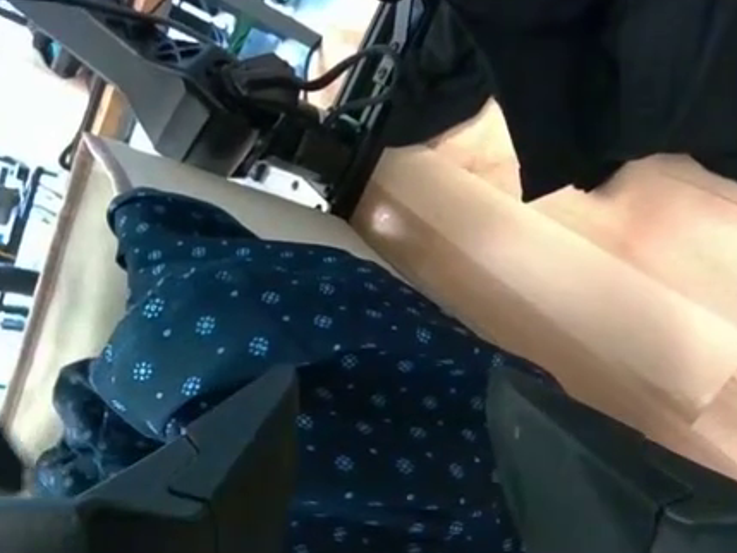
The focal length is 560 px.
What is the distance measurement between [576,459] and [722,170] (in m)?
0.220

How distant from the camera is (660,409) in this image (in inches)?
9.54

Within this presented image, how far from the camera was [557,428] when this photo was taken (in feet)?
0.254

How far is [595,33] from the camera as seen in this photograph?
229 millimetres

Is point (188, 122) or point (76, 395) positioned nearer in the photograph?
point (76, 395)

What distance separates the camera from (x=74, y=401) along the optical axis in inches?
7.59

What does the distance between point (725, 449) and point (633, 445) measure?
0.188 m

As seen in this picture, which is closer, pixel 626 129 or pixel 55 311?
pixel 626 129

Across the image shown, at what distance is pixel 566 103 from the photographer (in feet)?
0.813

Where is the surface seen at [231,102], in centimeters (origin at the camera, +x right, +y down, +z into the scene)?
(-9.4, -11.8, 37.5)

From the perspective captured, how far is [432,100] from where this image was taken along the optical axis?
0.398 metres

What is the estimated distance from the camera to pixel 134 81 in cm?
37.2

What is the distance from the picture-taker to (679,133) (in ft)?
0.752

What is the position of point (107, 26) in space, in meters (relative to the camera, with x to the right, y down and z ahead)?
(-0.174, -0.166, 0.363)

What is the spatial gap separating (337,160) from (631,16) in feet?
0.836

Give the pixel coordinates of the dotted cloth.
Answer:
(389, 421)

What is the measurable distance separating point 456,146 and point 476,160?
0.024 metres

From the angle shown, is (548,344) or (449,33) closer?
(548,344)
